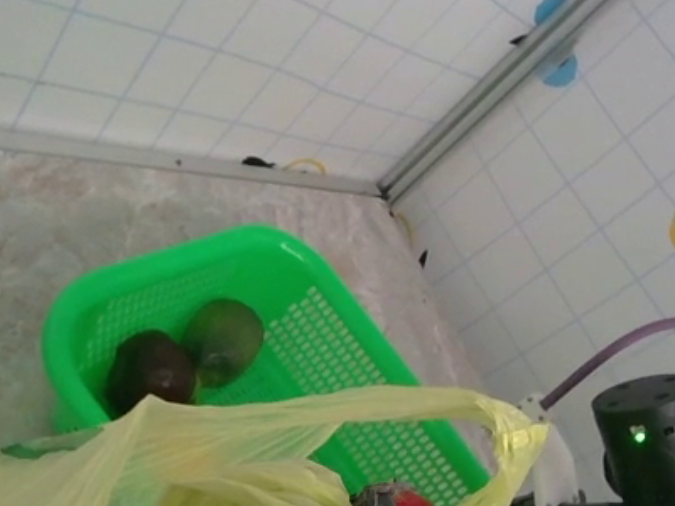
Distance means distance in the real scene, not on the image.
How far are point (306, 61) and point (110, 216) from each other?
0.854 feet

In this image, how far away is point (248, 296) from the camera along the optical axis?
0.554m

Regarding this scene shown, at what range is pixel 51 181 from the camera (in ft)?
1.828

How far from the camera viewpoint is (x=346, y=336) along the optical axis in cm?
54.6

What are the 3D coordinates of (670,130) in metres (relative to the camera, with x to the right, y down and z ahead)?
(0.371, -0.135, 0.739)

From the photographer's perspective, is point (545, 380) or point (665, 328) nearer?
point (665, 328)

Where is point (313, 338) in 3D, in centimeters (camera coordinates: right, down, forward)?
(-2.1, 7.3, 55.9)

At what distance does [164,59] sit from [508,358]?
21.78 inches

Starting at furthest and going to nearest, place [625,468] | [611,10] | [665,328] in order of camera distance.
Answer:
[611,10], [665,328], [625,468]

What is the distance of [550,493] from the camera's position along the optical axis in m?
0.420

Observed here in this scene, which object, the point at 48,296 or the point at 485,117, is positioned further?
the point at 485,117

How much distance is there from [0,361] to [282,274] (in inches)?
8.66

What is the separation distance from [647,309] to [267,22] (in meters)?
0.517

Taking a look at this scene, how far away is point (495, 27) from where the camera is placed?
0.783m

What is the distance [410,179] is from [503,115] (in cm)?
15.2

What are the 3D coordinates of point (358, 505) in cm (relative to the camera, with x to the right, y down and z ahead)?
(0.3, 3.3, 8.4)

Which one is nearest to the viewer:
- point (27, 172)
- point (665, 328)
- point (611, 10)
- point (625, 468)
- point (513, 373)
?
point (625, 468)

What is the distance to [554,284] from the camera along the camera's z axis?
0.822 m

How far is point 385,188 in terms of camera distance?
0.963 m

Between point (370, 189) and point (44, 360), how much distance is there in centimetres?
64.4

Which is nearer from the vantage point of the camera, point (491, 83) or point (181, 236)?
point (181, 236)

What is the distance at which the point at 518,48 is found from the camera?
83.2cm

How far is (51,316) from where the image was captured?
368 millimetres
